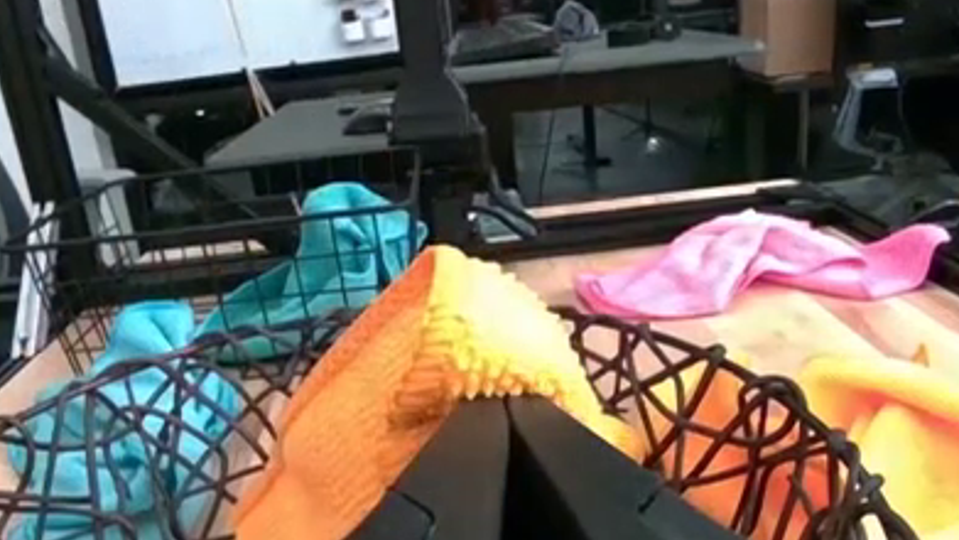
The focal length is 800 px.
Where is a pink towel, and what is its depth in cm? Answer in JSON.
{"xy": [749, 246], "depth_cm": 66.7}
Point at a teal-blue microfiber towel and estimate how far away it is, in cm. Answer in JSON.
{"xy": [361, 244], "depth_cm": 63.6}
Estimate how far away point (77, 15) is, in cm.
330.6
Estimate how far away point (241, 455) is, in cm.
48.4
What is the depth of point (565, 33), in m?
1.433
